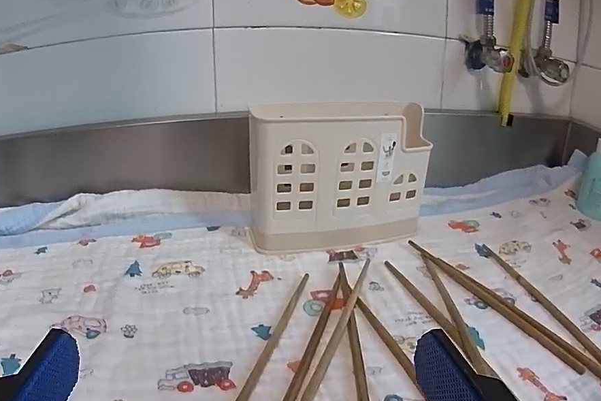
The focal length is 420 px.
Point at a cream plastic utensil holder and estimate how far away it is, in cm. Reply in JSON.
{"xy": [337, 177], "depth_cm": 40.1}
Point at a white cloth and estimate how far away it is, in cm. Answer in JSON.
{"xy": [106, 293], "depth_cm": 36.9}
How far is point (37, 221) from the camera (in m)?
0.474
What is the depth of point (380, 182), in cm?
41.2
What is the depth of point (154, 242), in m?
0.451
